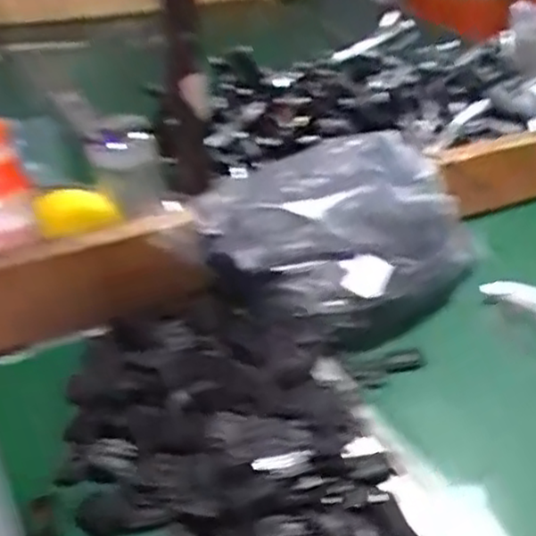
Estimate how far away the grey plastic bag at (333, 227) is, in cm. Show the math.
Endpoints: (219, 283), (450, 196)
Actual size ≈ 25.5 cm
Apparent size = √((450 - 219)² + (283 - 196)²) = 247 px
Focal length ≈ 720 px
Depth = focal length · actual size / apparent size = 720 · 25.5 / 247 = 74.3 cm
